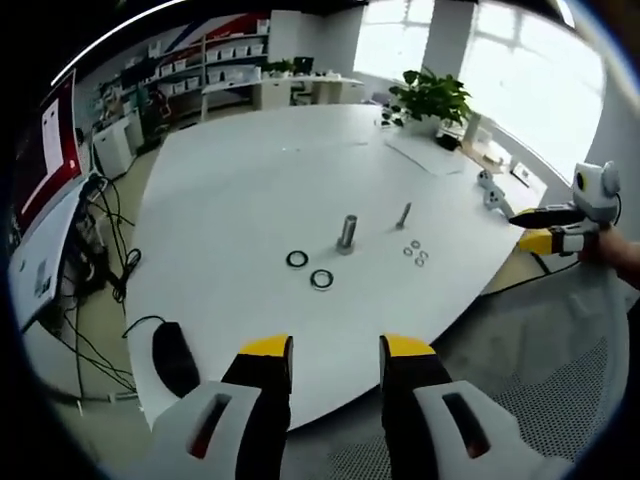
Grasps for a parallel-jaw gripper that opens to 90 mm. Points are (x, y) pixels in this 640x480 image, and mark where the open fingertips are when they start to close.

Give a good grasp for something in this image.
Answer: [[334, 232], [361, 236]]

